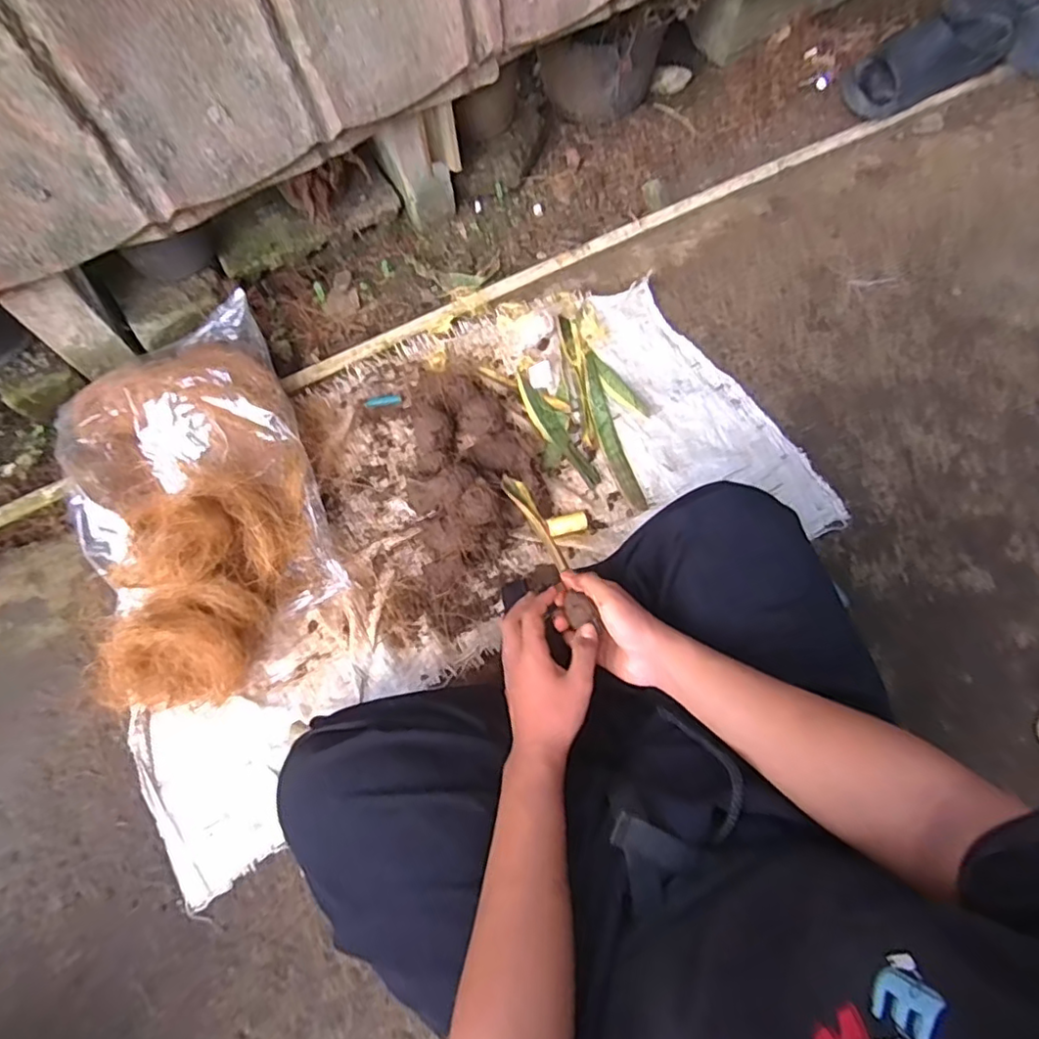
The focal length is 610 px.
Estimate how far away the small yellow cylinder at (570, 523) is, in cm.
81.2
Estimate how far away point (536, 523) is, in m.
0.639
